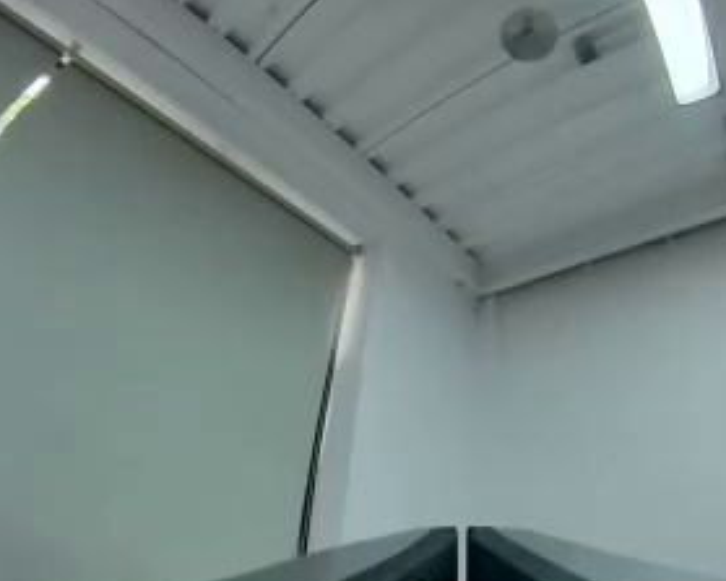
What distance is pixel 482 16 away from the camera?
4.863ft

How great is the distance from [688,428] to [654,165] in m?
1.531

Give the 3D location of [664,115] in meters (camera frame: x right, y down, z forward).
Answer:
(1.505, -0.964, 1.575)

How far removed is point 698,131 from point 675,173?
0.317 meters

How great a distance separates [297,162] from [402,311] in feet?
3.258

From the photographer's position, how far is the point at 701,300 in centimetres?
175.6

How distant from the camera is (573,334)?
7.525ft

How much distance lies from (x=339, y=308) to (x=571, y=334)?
1.499 meters

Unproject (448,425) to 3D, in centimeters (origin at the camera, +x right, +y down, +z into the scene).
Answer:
(49.6, 81.3, 221.0)

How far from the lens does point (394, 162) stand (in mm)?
2291

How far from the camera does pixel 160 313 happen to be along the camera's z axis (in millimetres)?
1561

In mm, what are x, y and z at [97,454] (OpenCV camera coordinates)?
(-945, 537, 1226)

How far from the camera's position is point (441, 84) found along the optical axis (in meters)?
1.809

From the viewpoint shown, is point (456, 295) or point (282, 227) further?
point (456, 295)

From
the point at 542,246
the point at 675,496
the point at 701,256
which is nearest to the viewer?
the point at 675,496

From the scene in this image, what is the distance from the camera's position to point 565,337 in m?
2.329

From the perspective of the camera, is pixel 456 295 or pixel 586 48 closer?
pixel 586 48

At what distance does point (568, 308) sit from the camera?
241.1 cm

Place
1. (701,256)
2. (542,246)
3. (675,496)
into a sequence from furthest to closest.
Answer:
(542,246) → (701,256) → (675,496)

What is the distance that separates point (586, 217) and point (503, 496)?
1905mm

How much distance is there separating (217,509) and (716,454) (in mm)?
2363

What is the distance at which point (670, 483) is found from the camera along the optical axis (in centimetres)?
146.2

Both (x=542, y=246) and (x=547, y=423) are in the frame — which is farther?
(x=542, y=246)
